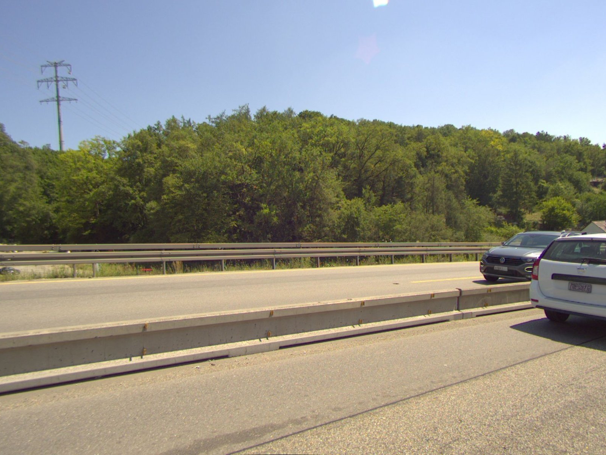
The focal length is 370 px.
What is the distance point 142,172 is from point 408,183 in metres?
53.5

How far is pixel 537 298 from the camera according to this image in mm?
5688

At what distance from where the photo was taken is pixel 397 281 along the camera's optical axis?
10.3 metres

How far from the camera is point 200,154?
60573 mm

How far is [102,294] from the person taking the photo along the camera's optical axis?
24.2 ft

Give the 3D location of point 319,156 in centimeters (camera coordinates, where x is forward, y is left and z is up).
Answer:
(6340, -280, 1161)

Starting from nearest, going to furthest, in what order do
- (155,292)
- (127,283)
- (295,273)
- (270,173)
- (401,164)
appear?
(155,292), (127,283), (295,273), (270,173), (401,164)

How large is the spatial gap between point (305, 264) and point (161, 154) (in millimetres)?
63235

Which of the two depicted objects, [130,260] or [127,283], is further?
[130,260]

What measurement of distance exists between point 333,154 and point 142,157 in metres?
39.9

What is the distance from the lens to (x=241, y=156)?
60.7 m

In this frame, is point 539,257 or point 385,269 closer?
point 539,257

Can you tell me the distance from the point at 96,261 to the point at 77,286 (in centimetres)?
363

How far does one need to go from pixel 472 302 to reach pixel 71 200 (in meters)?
87.5

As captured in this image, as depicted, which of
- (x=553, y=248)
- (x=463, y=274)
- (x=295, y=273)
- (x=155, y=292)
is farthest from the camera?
(x=463, y=274)

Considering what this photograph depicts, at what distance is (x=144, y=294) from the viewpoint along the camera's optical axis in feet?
25.4

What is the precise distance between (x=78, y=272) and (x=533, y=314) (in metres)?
11.4

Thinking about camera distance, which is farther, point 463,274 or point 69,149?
point 69,149

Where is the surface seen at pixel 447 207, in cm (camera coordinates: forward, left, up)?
(7176, -2710, 359)

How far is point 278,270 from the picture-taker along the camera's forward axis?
1200 centimetres

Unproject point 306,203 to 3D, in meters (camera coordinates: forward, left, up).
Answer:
(72.54, -0.73, 4.49)

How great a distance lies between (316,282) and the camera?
9.79 meters

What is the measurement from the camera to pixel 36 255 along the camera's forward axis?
968 cm
